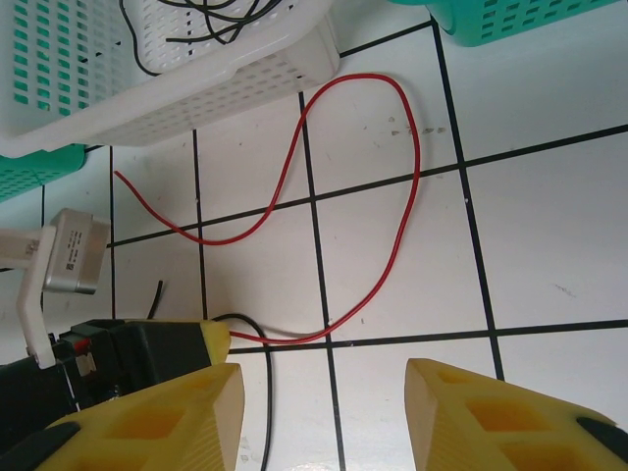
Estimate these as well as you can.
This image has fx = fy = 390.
Please say distance from gripper finger tip until the teal basket @ [476, 22]. Measure in mm. 203
find the forward offset of the white basket @ [75, 87] from the fingertips along the gripper's pointing direction
Measure in mm. 262
What lateral offset do the fingertips have to make up to be aligned with the white basket @ [75, 87] (mm)? 195 left
